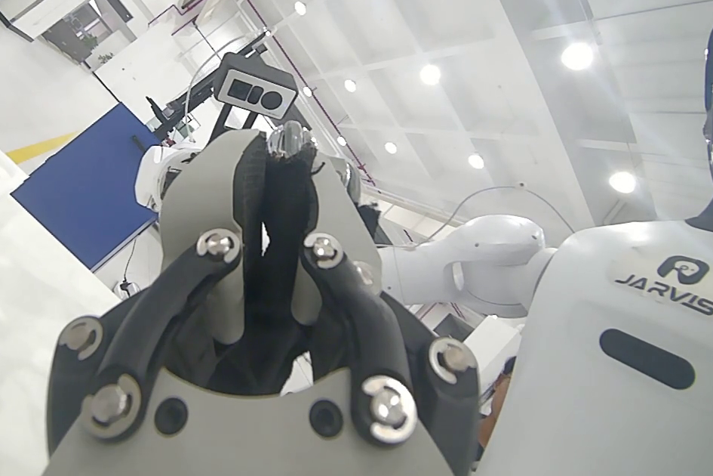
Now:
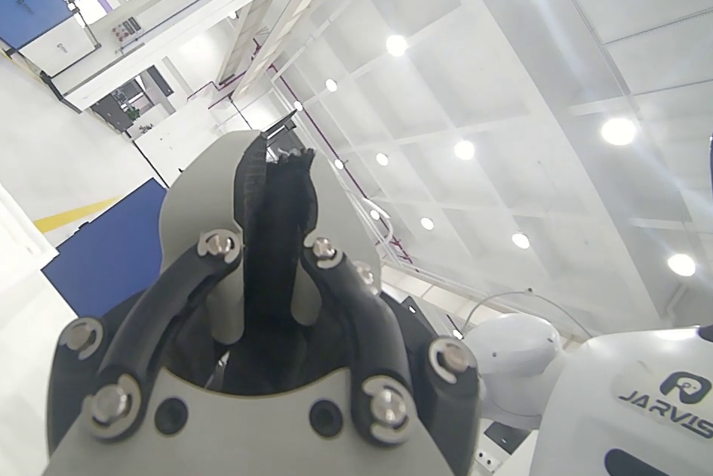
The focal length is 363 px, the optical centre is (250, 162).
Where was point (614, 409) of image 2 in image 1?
[610, 292]
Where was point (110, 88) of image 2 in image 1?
[62, 12]
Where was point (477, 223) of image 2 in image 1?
[437, 147]
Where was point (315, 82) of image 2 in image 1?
[283, 5]
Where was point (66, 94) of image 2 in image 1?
[14, 20]
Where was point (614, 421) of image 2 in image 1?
[610, 303]
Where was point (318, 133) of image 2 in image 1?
[286, 60]
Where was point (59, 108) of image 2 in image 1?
[8, 36]
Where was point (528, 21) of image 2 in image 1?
out of view
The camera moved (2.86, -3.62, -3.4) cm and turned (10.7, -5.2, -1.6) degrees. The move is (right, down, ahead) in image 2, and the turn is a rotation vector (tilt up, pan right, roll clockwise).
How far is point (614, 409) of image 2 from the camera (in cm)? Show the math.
Match in image 1: (610, 292)
Lens distortion: too large to triangulate
Estimated depth ≈ 27.9 cm
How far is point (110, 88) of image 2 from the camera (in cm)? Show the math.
Match in image 1: (62, 12)
Lens distortion: small
Without the rotation = (62, 12) rotated by (-10.7, 5.2, 1.6) degrees = (114, 87)
Disparity in x = 114 - 110 = 4 px, too small to triangulate
Estimated depth ≈ 504.1 cm
